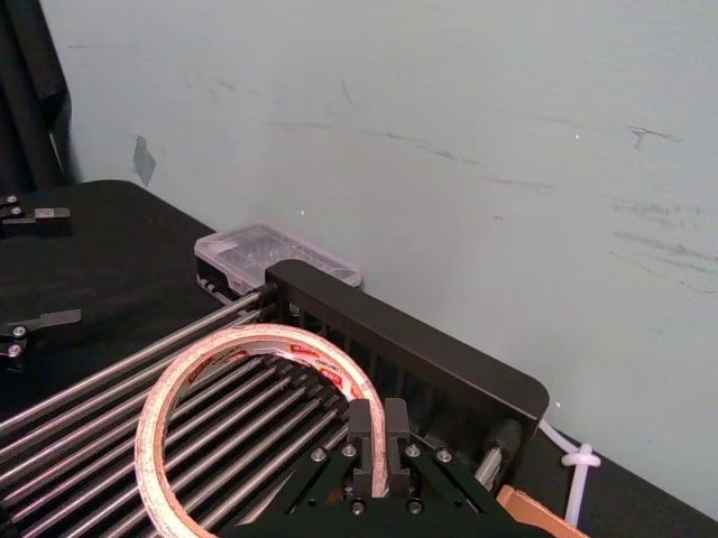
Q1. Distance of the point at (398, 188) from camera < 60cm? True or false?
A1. True

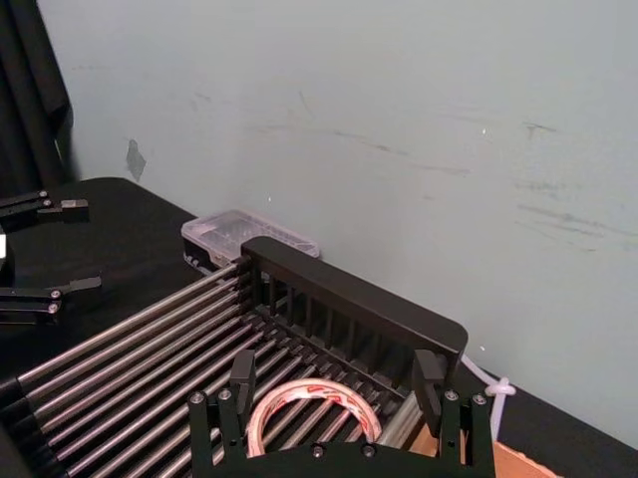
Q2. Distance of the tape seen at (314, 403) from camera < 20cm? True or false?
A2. False

